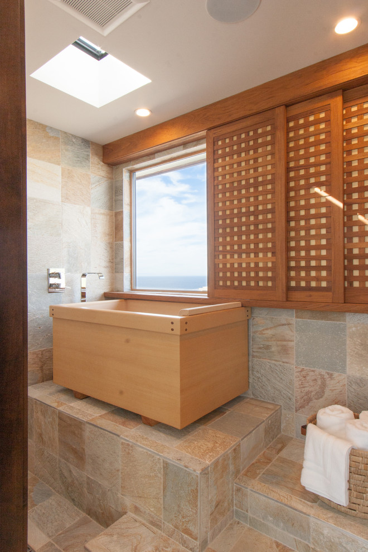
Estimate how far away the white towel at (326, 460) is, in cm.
128.6
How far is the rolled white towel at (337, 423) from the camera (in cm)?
142.2
